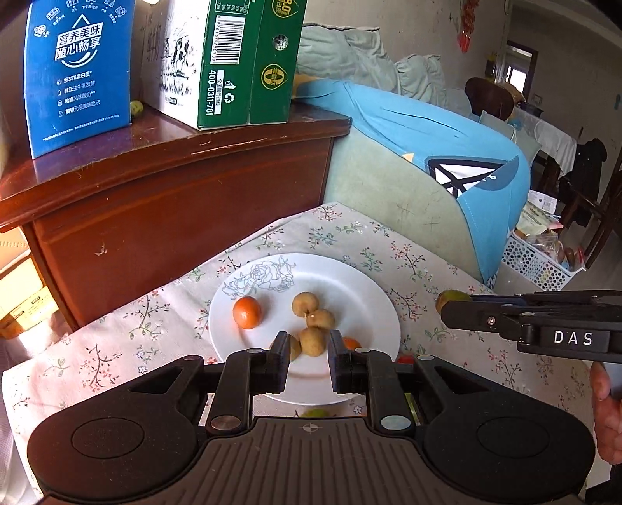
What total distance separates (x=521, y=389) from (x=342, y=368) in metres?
0.313

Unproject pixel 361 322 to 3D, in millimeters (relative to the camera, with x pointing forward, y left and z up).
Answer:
(318, -55, -60)

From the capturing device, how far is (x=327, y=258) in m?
0.382

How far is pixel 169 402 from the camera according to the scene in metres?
0.063

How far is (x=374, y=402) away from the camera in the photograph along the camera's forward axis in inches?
2.74

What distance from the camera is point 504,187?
0.322m

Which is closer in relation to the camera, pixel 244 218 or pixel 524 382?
pixel 524 382

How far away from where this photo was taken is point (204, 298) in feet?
1.033

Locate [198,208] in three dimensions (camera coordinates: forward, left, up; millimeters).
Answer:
(319, 134, 71)

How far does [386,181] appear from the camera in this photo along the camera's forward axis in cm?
44.2

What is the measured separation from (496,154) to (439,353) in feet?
0.895

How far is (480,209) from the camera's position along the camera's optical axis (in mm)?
354

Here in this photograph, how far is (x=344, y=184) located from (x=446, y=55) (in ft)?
5.017

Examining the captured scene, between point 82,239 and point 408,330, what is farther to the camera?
point 408,330

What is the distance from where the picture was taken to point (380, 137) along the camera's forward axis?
0.413 meters

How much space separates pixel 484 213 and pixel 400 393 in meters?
0.373

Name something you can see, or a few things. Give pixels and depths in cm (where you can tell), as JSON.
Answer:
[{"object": "white plate", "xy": [362, 303], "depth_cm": 33.8}, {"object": "blue cushion", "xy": [439, 140], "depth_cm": 35.6}, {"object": "green carton", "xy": [241, 62], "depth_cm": 23.0}, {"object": "white basket", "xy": [540, 264], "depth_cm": 97.1}, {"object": "green fruit", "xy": [451, 298], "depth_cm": 18.3}, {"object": "blue carton", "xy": [78, 70]}]

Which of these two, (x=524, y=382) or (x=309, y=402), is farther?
(x=524, y=382)
